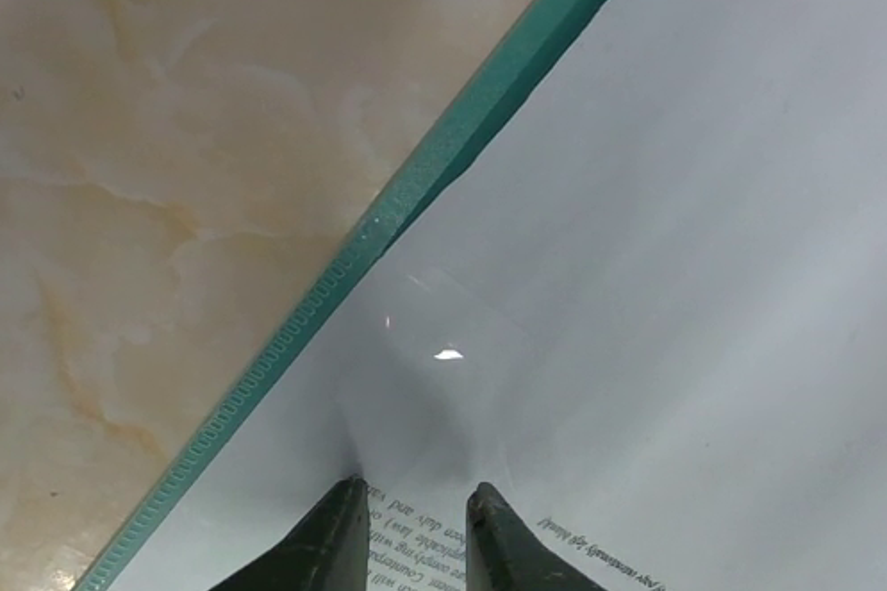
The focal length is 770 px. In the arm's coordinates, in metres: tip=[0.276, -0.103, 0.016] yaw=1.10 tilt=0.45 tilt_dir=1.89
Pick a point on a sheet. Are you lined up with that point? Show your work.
Sheet: pixel (746, 295)
Going straight down, the gripper lands at: (399, 483)
Gap right in the image ~ 0.073 m
Gap up in the image ~ 0.031 m
Image right, in the arm's axes = (cos(yaw), sin(yaw)) = (cos(1.10), sin(1.10)) = (0.454, 0.891)
Image up, in the arm's axes = (-sin(yaw), cos(yaw)) = (-0.891, 0.454)
Move = gap right * image right + gap up * image up = 0.073 * (0.454, 0.891) + 0.031 * (-0.891, 0.454) = (0.006, 0.079) m
New position = tip + move = (0.276, -0.103) + (0.006, 0.079) = (0.282, -0.024) m
Length of the move = sqrt(0.006**2 + 0.079**2) = 0.079 m
Lined up (within 0.02 m)? 0.079 >= 0.02, so no
